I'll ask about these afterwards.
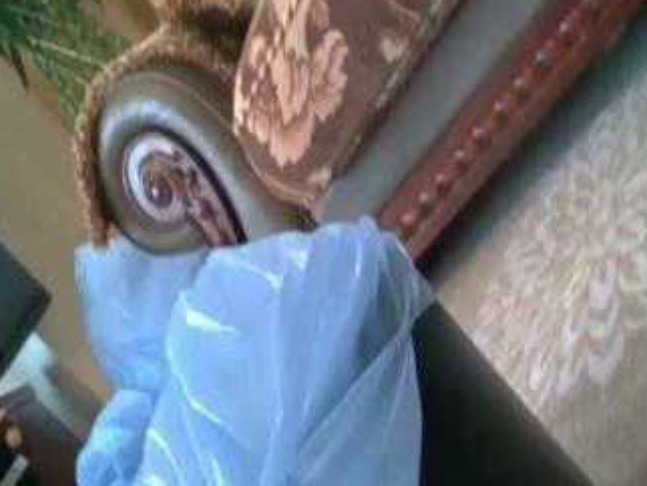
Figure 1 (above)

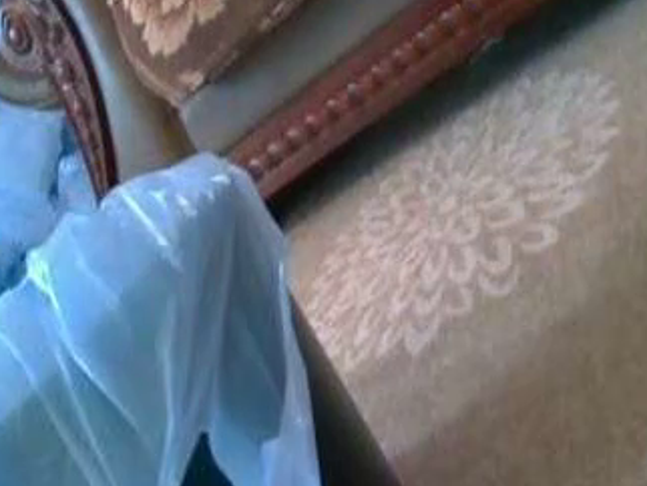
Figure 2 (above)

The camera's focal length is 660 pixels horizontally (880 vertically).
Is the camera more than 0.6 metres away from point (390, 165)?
yes

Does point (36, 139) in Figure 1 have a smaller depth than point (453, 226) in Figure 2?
no

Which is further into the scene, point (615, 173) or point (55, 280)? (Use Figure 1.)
point (55, 280)

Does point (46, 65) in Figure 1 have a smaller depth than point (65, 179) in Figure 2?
no

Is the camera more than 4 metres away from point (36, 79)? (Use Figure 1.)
no

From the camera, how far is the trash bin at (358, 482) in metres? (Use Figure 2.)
about 0.41 metres

